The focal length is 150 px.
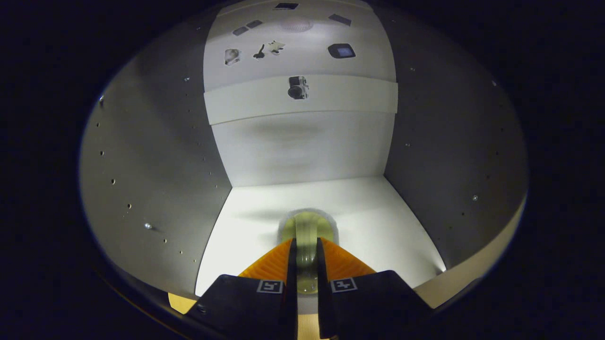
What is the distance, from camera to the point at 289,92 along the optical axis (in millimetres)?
210

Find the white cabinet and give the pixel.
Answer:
[155,155]

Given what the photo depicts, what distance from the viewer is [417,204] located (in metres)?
0.211

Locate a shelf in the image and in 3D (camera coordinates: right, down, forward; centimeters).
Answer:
(340, 98), at (5.6, -14.6, 22.1)

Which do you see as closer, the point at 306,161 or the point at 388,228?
the point at 388,228

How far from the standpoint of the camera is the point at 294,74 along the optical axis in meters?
0.193

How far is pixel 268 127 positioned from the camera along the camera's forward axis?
24.2 cm

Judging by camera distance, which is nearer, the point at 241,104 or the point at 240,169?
the point at 241,104

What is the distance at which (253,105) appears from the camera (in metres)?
0.217

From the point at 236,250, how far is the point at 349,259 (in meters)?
0.163

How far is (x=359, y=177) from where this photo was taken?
1.046ft

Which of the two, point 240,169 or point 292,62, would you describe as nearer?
point 292,62

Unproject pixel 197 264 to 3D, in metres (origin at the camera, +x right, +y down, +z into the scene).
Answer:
(-0.154, 0.144, 0.142)

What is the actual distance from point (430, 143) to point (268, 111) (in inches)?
10.17

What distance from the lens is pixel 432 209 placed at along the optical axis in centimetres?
17.1

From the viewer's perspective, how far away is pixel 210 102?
20.0 centimetres

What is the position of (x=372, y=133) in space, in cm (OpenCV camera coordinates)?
(12.4, -9.1, 26.1)

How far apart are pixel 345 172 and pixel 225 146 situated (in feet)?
0.794

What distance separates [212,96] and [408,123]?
13.30 inches
